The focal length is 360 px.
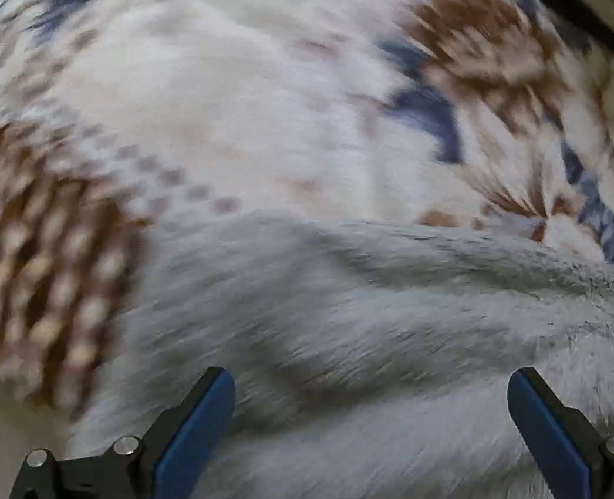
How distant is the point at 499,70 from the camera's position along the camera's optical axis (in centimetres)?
22.0

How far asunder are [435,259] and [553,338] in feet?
0.279

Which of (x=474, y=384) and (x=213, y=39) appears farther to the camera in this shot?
(x=213, y=39)

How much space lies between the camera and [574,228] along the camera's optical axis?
0.203 m

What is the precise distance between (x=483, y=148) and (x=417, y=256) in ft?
0.321

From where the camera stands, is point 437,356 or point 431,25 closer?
point 437,356

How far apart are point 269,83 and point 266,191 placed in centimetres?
7.5

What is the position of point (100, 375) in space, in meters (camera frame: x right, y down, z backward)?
(-0.129, 0.073, -0.183)

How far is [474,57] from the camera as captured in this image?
22.1cm

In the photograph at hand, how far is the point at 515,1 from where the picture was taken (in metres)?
0.231

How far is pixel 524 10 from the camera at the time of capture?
23.0 centimetres

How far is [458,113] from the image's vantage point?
0.214 m

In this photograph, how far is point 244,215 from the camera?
203 millimetres

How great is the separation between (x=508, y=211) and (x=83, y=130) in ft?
0.983

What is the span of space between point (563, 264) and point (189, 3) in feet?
1.089

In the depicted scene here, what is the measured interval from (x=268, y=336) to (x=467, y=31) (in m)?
0.261

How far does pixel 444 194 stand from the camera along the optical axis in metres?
0.206

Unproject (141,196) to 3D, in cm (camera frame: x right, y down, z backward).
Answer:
(-10.3, -3.3, -20.5)

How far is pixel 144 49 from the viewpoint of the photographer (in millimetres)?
226

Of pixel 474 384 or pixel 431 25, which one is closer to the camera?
pixel 474 384

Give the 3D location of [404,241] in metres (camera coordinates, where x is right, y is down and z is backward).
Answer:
(0.049, -0.004, -0.179)
